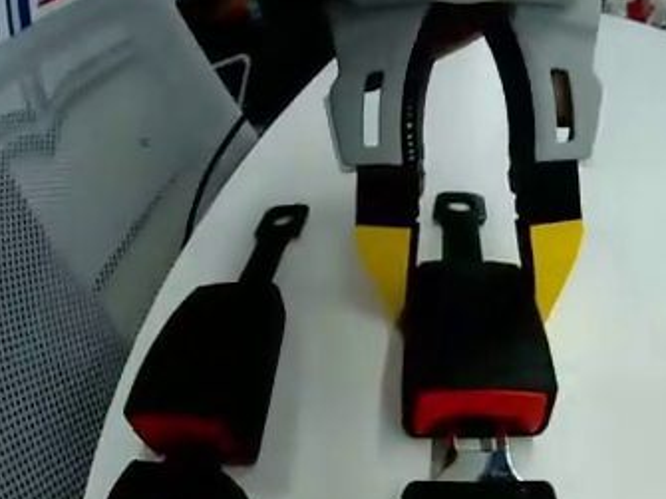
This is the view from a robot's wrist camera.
Query: Along the viewing direction, how far away is pixel x=239, y=271, in cm? Answer in JSON.
Result: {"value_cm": 23.2}
Query: Compute the depth of pixel x=116, y=331 in camera coordinates. Use cm. Answer in JSON.
Result: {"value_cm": 23.0}
Query: What's the distance to pixel x=627, y=352 from the camera position, in cm? Answer in JSON.
Result: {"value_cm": 14.9}
